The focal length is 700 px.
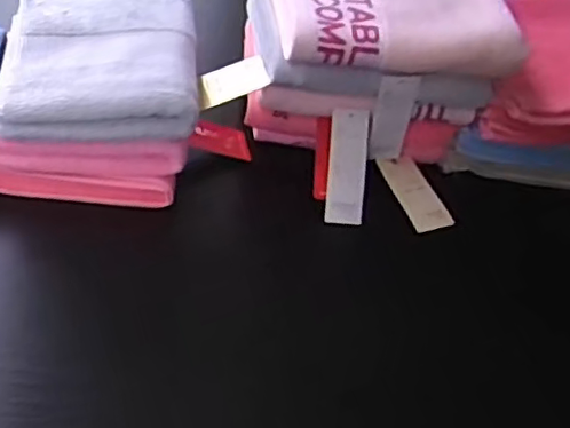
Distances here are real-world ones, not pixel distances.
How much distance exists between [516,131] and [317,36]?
0.646 ft

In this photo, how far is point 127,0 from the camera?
631 millimetres

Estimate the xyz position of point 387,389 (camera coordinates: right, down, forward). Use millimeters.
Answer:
(107, 189, 799)

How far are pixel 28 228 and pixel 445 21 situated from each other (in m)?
0.459

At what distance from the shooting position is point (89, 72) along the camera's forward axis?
0.554 metres

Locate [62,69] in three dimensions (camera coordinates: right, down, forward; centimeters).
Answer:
(-18.4, -12.1, 56.4)

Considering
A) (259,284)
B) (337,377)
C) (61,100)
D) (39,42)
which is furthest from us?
(337,377)

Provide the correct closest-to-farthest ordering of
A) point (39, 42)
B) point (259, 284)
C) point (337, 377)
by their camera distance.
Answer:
1. point (39, 42)
2. point (259, 284)
3. point (337, 377)

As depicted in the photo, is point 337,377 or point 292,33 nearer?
point 292,33

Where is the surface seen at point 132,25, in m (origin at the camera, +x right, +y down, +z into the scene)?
(-0.131, -0.163, 0.592)

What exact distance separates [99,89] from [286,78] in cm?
15.2

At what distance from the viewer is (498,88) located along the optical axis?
0.622 m

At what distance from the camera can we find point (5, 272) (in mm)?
773

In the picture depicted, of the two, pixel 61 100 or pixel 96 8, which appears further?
pixel 96 8

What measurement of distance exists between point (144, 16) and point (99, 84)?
0.356 feet

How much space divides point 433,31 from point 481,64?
0.044m

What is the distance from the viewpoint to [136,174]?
22.46 inches

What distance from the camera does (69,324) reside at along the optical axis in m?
0.771

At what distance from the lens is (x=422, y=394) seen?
768 millimetres

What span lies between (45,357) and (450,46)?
1.798ft

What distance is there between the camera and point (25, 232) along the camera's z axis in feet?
2.419

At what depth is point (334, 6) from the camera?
58.3 cm

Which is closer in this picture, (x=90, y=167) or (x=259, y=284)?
(x=90, y=167)
